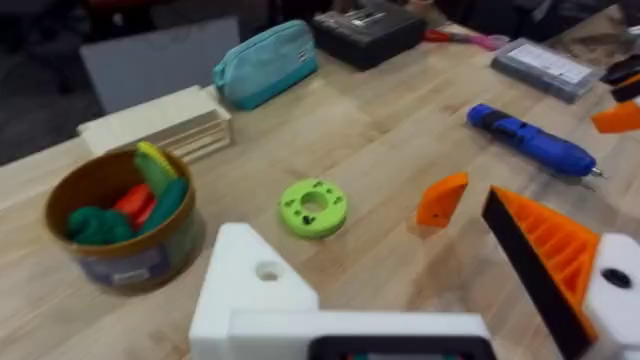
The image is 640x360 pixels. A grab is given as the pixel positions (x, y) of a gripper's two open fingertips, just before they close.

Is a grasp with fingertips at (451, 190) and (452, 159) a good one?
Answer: No

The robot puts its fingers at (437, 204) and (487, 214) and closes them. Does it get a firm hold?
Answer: No

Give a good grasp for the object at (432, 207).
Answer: [[420, 190], [471, 194]]

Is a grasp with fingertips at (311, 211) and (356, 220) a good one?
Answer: Yes

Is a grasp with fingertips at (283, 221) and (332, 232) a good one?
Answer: No

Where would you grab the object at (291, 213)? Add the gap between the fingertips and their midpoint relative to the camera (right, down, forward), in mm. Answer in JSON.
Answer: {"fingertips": [[315, 210], [353, 213]], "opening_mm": 51, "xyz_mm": [23, 39, 490]}

